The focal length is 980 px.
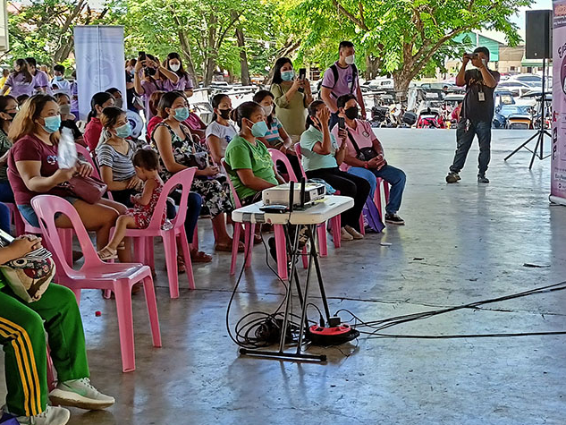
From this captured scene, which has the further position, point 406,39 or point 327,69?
point 406,39

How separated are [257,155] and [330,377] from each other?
2.79 metres

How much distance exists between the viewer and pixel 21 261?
3813mm

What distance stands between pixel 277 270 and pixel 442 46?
18263 millimetres

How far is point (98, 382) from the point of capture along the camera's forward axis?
4.39m

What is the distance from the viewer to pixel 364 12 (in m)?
23.3

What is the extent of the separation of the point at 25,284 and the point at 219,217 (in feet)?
11.5

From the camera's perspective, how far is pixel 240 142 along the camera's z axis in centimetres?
680

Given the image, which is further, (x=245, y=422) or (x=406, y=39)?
(x=406, y=39)

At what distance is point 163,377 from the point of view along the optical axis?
444 centimetres

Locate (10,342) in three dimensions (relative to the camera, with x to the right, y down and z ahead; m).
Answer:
(-0.99, 0.47, 3.68)

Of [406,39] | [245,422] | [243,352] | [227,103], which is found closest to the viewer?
[245,422]

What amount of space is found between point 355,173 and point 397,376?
3.64m

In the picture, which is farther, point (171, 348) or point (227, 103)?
point (227, 103)

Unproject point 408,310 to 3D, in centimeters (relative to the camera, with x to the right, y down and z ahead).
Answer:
(71, 55, 553)

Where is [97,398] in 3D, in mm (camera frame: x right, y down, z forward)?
(-740, 744, 4003)

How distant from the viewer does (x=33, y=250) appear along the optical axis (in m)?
3.85

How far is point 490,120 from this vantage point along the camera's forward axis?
10.8 metres

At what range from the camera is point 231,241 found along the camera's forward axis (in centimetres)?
741

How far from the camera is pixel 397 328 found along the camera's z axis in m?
5.15

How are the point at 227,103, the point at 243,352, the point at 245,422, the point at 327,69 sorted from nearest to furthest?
the point at 245,422
the point at 243,352
the point at 227,103
the point at 327,69

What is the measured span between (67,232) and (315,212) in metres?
2.12

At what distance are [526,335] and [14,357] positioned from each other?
8.36 ft
